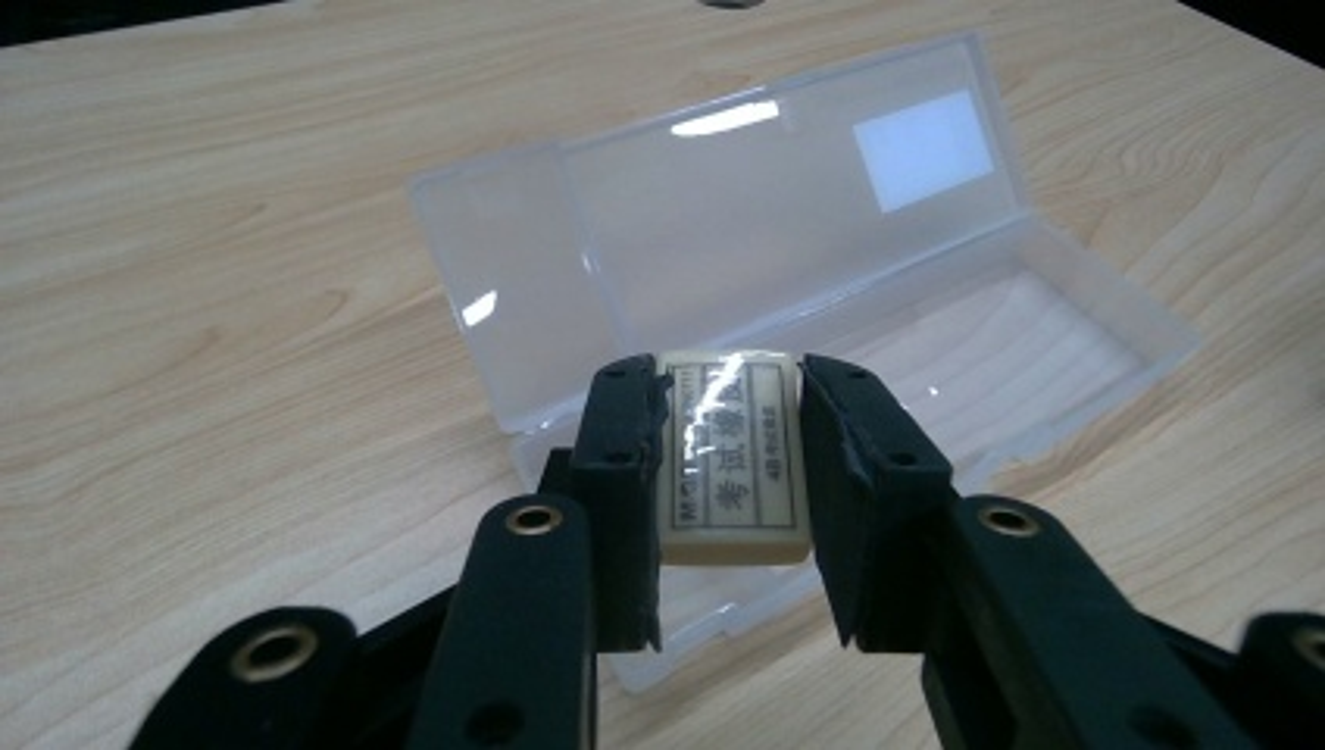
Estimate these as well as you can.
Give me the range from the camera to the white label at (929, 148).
243 mm.
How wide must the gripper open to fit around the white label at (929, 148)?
32 mm.
